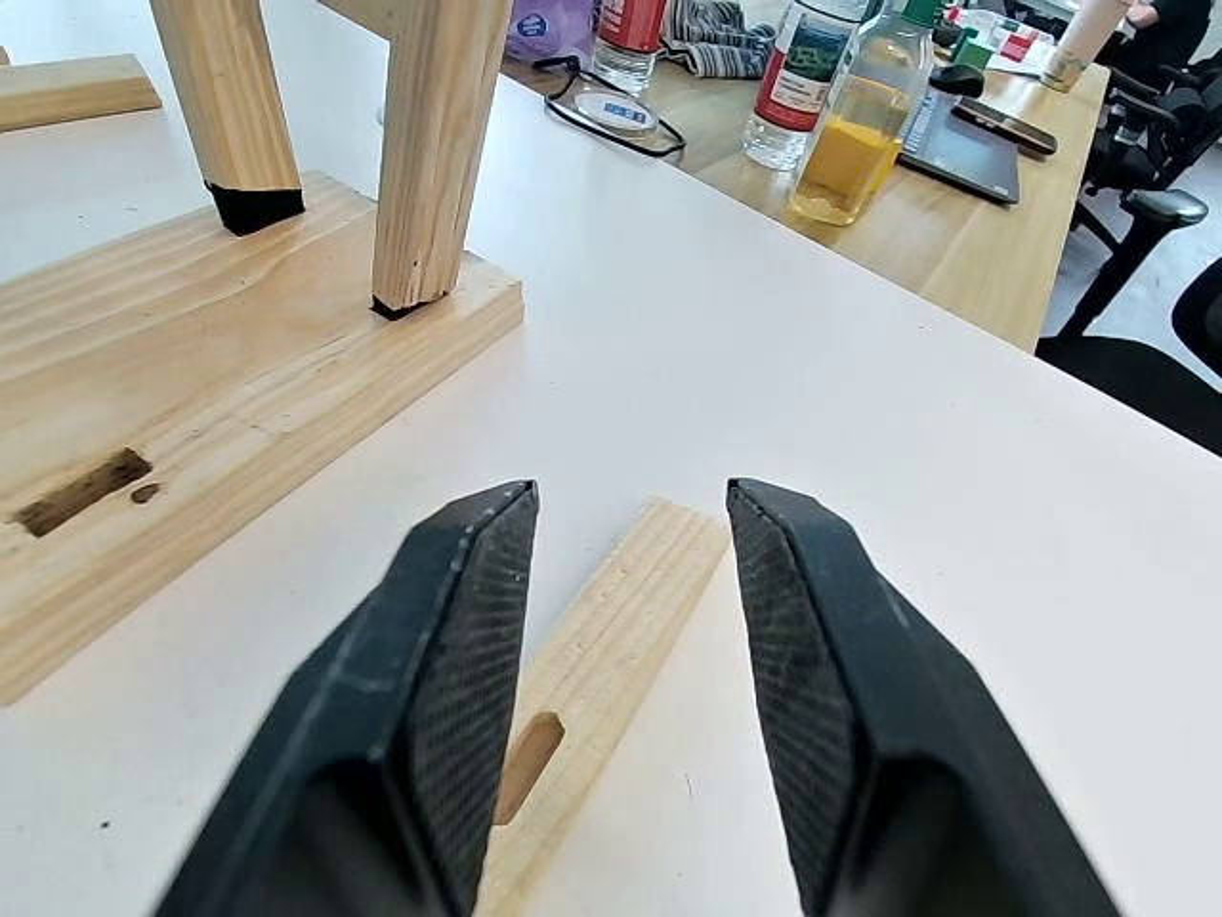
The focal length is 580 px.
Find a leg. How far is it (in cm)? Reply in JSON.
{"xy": [214, 39], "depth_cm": 23.1}
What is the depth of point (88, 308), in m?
0.227
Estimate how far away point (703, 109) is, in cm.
63.7
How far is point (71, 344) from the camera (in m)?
0.214
